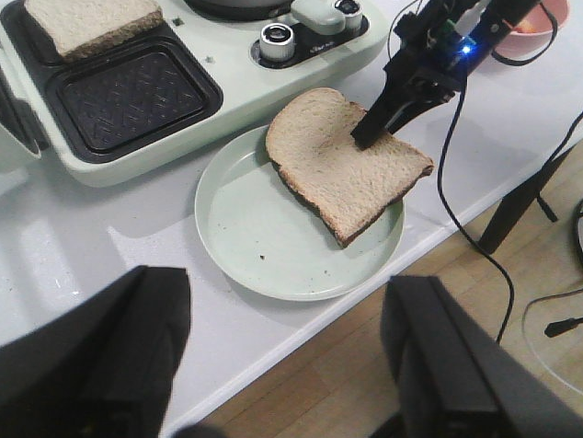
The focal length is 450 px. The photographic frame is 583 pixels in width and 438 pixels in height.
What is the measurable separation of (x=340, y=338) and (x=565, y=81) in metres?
0.817

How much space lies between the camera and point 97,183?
1.231ft

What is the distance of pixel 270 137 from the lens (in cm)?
41.7

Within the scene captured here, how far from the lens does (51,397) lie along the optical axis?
70mm

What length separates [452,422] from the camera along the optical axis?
73 mm

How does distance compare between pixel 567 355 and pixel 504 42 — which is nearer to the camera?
pixel 504 42

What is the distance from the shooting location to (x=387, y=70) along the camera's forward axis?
1.163 feet

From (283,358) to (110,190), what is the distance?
0.722 feet

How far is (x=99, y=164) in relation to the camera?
35.9 cm

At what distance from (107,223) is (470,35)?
0.329 m

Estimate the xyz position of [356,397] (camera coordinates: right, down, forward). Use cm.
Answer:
(15.3, 42.2, 109.3)

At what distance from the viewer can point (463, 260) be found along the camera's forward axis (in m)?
1.295

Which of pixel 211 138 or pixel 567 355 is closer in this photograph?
pixel 211 138

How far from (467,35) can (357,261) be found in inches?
7.61

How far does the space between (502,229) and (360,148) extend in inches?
36.22

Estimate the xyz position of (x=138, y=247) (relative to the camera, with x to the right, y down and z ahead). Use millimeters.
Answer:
(-132, 25, 390)

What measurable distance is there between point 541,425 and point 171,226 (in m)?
0.365

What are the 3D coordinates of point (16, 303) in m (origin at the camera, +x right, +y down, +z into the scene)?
(-0.218, 0.066, 0.363)

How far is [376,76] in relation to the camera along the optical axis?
50.9cm

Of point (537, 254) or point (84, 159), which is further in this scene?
point (537, 254)

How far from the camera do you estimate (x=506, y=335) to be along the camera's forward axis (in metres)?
1.187

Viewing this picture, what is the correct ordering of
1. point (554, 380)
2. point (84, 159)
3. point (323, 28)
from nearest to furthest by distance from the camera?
point (84, 159) → point (323, 28) → point (554, 380)

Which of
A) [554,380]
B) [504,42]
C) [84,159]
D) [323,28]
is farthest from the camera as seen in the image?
[554,380]
